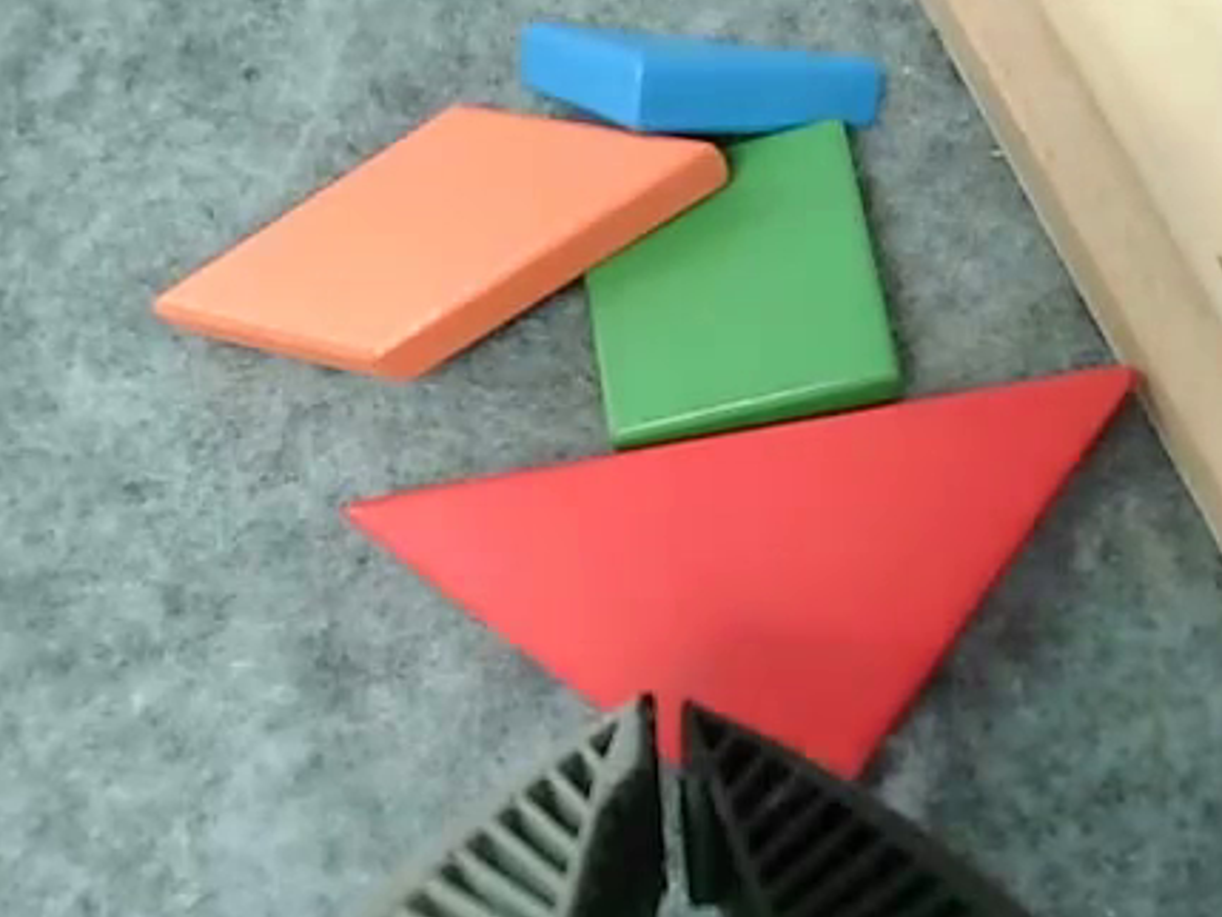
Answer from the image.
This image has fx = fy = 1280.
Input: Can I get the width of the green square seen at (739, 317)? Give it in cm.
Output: 3.6
